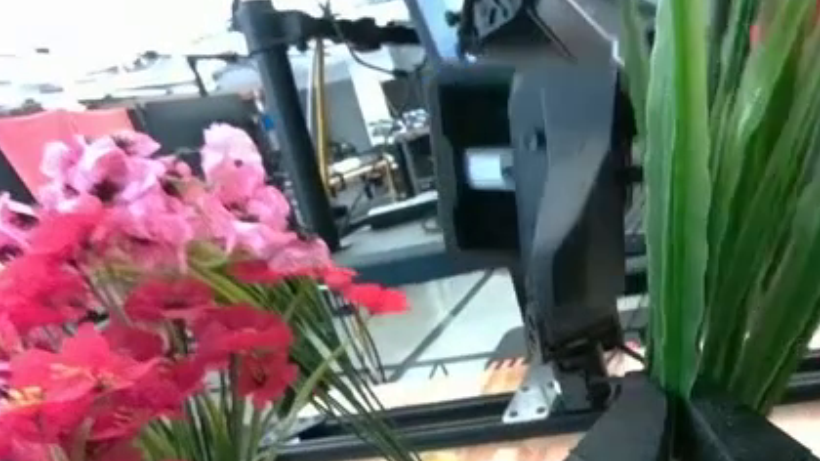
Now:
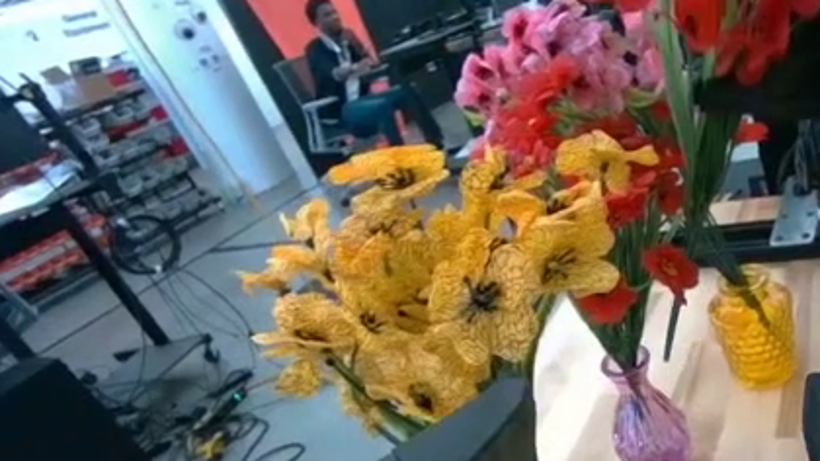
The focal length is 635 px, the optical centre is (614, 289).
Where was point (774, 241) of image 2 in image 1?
[507, 417]
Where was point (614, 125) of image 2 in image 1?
[175, 290]
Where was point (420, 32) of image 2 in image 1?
hidden
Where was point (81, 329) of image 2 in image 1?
out of view
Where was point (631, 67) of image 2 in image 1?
[200, 218]
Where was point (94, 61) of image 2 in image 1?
out of view
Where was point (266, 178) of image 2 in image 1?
out of view
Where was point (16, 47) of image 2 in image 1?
out of view
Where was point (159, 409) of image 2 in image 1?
out of view
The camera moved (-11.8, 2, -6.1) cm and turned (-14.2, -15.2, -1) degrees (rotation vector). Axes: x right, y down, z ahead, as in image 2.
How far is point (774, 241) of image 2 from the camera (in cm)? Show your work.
Same point in image 1: (507, 417)
Lens distortion: small
With the camera's turn undone = (507, 417) rotated by (14.2, 15.2, 1) degrees = (677, 256)
Disparity in x = 677 - 774 = -97 px
Pixels from centre = 677 - 614 = 63 px
Depth = (focal length × move right - pixels from centre × move ahead) / disparity = (635 × (-11.8) - 63 × (-6.1)) / (-97) = (-7493 - (-384.3)) / (-97) = -7108.7 / (-97) = 73.3 cm
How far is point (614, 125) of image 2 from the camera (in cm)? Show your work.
Same point in image 1: (175, 290)
Lens distortion: small
With the camera's turn undone = (175, 290) rotated by (14.2, 15.2, 1) degrees = (383, 133)
Disparity in x = 383 - 614 = -231 px
Pixels from centre = 383 - 614 = -231 px
Depth = (focal length × move right - pixels from centre × move ahead) / disparity = (635 × (-11.8) - (-231) × (-6.1)) / (-231) = (-7493 - 1409.1) / (-231) = -8902.1 / (-231) = 38.5 cm
